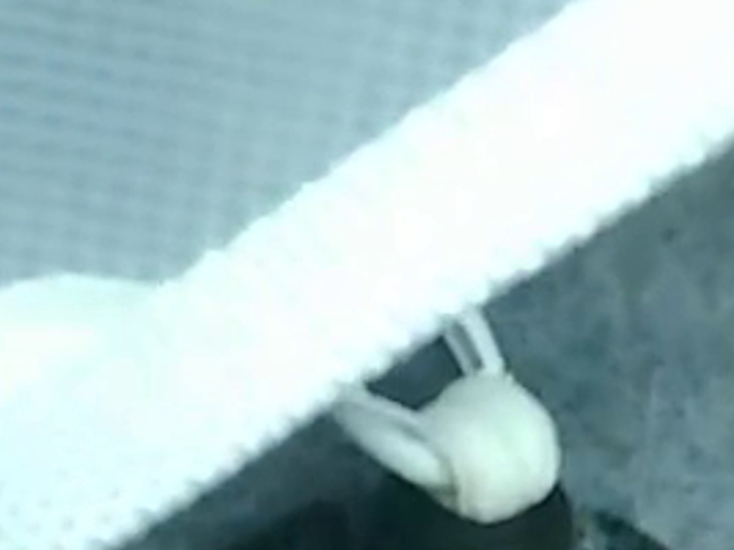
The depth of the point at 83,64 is 106 millimeters.
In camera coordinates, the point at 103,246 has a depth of 111 millimeters.
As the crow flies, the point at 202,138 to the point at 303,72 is 11 millimeters.
